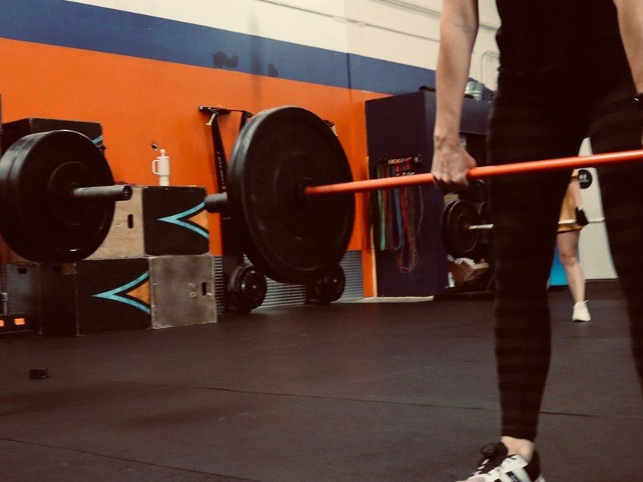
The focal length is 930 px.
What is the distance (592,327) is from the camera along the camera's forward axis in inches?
190

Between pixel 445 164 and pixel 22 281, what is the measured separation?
4.65m

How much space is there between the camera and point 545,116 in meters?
1.59

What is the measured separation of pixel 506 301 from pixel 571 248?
3.61 metres

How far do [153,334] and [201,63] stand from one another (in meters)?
2.61

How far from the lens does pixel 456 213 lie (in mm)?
3012

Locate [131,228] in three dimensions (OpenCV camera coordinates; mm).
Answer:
(-1226, -76, 5934)

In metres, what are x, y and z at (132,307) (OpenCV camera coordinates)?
(-1.21, 0.43, 5.91)

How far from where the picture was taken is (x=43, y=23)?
239 inches

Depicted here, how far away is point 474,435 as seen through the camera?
2.22m

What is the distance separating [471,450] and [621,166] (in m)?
0.80

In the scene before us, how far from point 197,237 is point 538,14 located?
16.6 feet

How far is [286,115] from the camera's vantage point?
74.7 inches

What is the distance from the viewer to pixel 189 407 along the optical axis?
2765mm

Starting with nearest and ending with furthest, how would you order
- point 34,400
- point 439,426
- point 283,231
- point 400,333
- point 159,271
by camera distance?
point 283,231, point 439,426, point 34,400, point 400,333, point 159,271

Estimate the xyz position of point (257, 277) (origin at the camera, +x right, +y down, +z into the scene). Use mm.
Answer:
(-512, 289, 7376)

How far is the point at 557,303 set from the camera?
7113mm

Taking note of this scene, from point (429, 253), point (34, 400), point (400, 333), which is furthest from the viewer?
point (429, 253)

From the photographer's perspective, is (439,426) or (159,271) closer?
(439,426)

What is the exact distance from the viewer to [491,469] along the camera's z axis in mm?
1594

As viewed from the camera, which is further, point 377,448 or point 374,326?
point 374,326

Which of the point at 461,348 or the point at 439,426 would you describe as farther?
the point at 461,348

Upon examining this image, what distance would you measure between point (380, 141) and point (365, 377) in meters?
5.58
